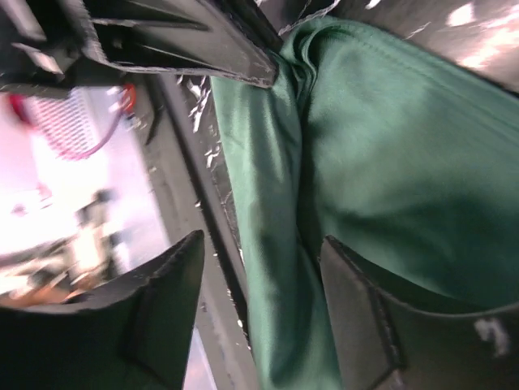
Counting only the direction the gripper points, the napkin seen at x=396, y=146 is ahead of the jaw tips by 0.5 inches.
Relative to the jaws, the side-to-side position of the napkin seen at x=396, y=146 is 2.1 inches right.
